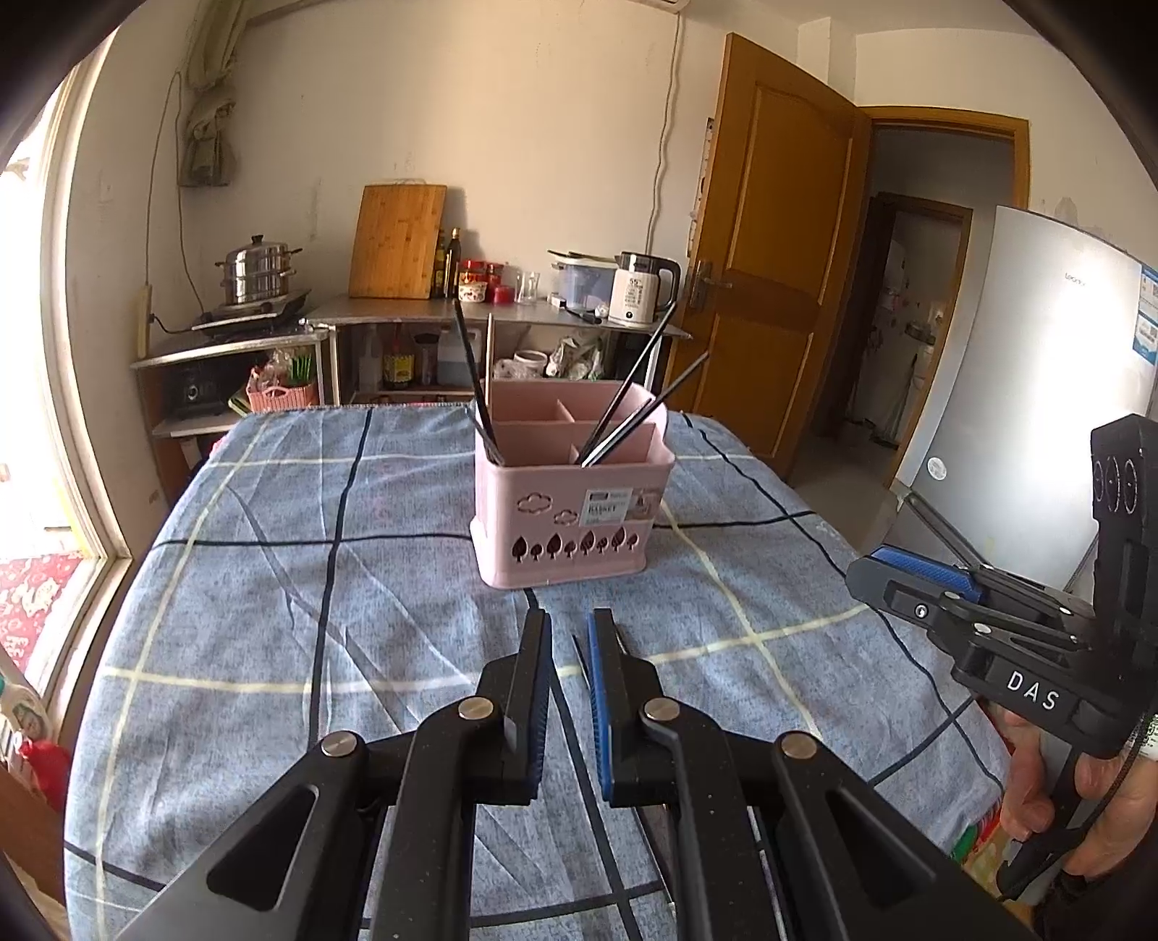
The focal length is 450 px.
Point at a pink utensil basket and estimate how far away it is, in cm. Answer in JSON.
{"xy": [552, 520], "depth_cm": 33.3}
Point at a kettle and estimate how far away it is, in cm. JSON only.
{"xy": [637, 279], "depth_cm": 121.9}
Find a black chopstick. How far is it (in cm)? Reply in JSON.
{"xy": [645, 410], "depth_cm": 29.5}
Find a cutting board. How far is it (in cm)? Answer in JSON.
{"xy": [391, 263], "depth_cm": 130.8}
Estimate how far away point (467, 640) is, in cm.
29.8
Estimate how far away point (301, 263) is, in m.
1.24
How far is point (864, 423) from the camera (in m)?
3.08
